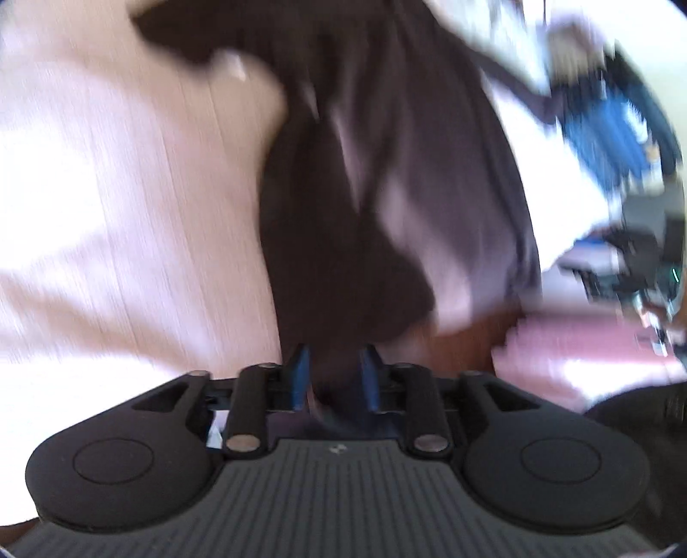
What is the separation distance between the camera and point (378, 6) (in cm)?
31.7

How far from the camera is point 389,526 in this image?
0.040m

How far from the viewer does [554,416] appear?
0.199 ft

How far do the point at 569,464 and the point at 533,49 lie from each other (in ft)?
3.289

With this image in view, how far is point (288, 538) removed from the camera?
0.124 feet

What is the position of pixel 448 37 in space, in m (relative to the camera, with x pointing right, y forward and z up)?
(0.178, 0.375, 0.375)

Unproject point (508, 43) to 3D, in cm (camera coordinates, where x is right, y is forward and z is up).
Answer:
(41.2, 53.0, 55.8)

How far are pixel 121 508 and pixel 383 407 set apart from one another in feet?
0.237

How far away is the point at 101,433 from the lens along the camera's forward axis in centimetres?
5.3

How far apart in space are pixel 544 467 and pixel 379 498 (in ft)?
0.112

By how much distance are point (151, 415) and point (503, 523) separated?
0.078 metres

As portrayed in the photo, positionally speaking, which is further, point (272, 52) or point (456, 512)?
point (272, 52)

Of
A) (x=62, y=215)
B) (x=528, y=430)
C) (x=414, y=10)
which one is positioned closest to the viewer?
(x=528, y=430)

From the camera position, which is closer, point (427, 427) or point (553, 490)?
point (553, 490)

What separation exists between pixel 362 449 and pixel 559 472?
4.2cm

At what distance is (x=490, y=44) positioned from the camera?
0.492 meters

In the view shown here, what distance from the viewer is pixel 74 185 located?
20.8cm

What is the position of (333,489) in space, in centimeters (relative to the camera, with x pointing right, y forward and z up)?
(0.0, 4.9, -3.8)

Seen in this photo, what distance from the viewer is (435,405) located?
0.075 metres

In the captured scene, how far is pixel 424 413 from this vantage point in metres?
0.072

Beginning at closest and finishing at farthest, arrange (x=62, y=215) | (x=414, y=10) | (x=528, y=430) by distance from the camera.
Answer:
(x=528, y=430), (x=62, y=215), (x=414, y=10)

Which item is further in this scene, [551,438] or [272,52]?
[272,52]

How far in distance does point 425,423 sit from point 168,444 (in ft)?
0.189
